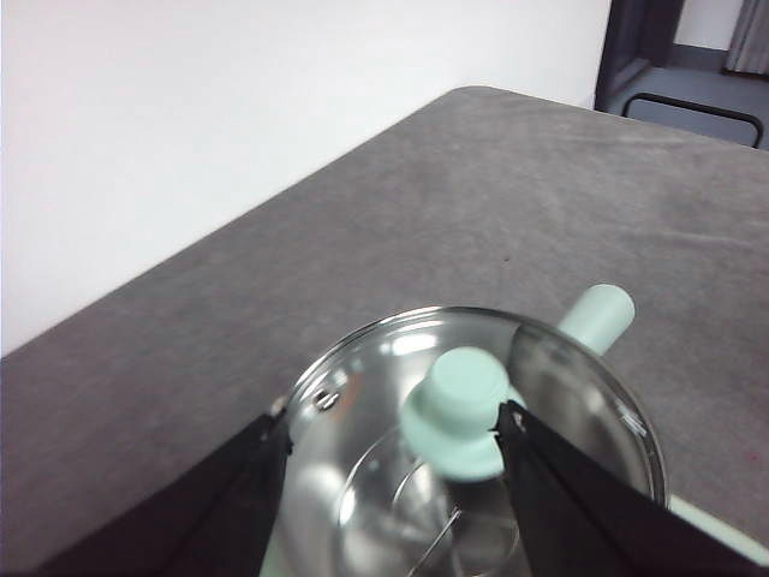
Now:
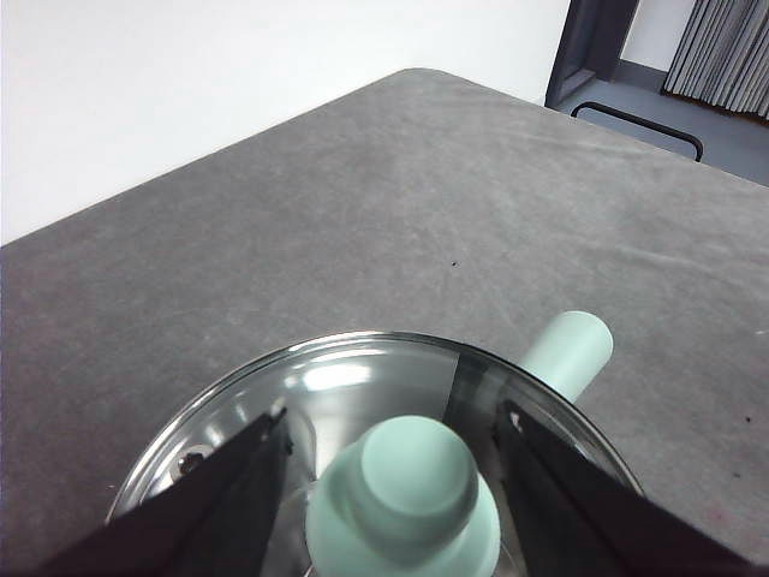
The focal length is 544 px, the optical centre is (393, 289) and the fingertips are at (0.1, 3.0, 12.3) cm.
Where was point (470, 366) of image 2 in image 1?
[513, 329]
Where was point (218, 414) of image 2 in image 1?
[342, 362]
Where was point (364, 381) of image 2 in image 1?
[435, 346]
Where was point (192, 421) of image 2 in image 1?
[325, 364]
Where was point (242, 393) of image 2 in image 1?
[356, 349]
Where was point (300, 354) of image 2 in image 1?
[390, 324]
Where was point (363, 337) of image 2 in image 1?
[431, 314]
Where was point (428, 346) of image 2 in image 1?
[481, 316]
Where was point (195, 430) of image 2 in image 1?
[328, 371]
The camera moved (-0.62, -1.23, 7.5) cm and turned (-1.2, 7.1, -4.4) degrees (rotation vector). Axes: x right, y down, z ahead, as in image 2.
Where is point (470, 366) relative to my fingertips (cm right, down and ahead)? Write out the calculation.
Match in image 1: (513, 329)
Lens distortion: small
With the camera's turn undone = (513, 329) rotated by (1.2, -7.1, 4.4) degrees = (441, 323)
Shift in y = 323 - 366 = -43 px
Pixels from centre = 323 - 289 = 34 px
Depth = (focal length × move down - pixels from centre × move ahead) / shift = (544 × (-1.23) - 34 × 7.5) / (-43) = (-669.12 - 255) / (-43) = -924.12 / (-43) = 21.5 cm
Right of the camera = (x - centre x) × depth / focal length = (470 - 393) × 21.5 / 544 = 3.0 cm
Down from the camera = (y - centre y) × depth / focal length = (366 - 289) × 21.5 / 544 = 3.0 cm
From the fingertips = (right, down, depth) - fingertips = (3.0, 3.0, 21.5) - (0.1, 3.0, 12.3) = (2.9, 0.0, 9.2) cm
Would closing now pinch that exact spot? no
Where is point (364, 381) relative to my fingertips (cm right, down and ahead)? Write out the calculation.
Match in image 1: (435, 346)
Lens distortion: small
With the camera's turn undone = (435, 346) rotated by (1.2, -7.1, 4.4) degrees = (363, 335)
Shift in y = 335 - 381 = -46 px
Pixels from centre = 335 - 289 = 46 px
Depth = (focal length × move down - pixels from centre × move ahead) / shift = (544 × (-1.23) - 46 × 7.5) / (-46) = (-669.12 - 345) / (-46) = -1014.12 / (-46) = 22.0 cm
Right of the camera = (x - centre x) × depth / focal length = (364 - 393) × 22.0 / 544 = -1.2 cm
Down from the camera = (y - centre y) × depth / focal length = (381 - 289) × 22.0 / 544 = 3.7 cm
From the fingertips = (right, down, depth) - fingertips = (-1.2, 3.7, 22.0) - (0.1, 3.0, 12.3) = (-1.3, 0.7, 9.7) cm
Would closing now pinch that exact spot? no
